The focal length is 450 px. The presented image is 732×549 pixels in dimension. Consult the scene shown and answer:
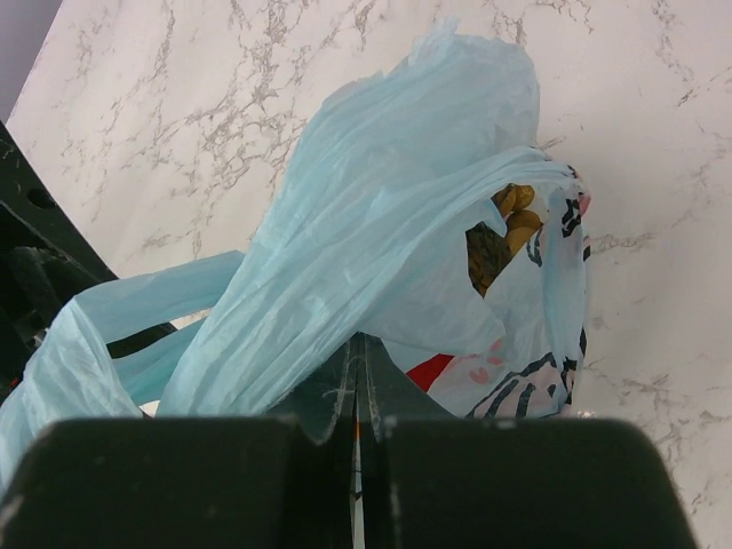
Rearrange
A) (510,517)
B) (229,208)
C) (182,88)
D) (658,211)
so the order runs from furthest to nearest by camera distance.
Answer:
(182,88)
(229,208)
(658,211)
(510,517)

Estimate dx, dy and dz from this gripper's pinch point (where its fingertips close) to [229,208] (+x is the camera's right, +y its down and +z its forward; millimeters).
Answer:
(-130, -86, 289)

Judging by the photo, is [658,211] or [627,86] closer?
[658,211]

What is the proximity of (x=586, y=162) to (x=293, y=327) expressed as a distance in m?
0.286

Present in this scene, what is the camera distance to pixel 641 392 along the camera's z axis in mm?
275

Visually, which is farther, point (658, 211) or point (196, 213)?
point (196, 213)

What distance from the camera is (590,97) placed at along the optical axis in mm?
321

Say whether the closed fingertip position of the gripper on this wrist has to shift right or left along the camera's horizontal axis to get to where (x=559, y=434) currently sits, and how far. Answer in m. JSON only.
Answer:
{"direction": "right", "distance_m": 0.016}

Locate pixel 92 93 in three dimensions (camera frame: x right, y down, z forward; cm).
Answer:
(-34.9, -23.4, 56.9)

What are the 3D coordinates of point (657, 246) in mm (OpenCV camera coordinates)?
(190, -19, 286)

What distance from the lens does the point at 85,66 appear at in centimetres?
58.7

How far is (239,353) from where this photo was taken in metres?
0.104

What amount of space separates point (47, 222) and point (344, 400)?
0.139m

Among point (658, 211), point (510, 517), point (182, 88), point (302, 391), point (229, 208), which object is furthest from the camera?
point (182, 88)

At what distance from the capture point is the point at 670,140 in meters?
0.295

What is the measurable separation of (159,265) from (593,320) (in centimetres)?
40.2

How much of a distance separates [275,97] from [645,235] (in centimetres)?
34.6

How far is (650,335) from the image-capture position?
0.279m

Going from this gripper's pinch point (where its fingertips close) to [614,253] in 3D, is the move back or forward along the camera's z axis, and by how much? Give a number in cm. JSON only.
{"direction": "forward", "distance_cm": 14.6}

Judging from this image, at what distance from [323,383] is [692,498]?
0.904ft

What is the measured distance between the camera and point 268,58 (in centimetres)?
45.6

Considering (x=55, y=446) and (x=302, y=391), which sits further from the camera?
(x=302, y=391)

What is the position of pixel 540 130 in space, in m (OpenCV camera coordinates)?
(0.131, -0.108, 0.331)

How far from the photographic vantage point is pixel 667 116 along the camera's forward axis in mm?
298

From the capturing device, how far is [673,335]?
0.898ft

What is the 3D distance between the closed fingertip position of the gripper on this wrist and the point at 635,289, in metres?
0.225

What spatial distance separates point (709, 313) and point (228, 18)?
52.5 centimetres
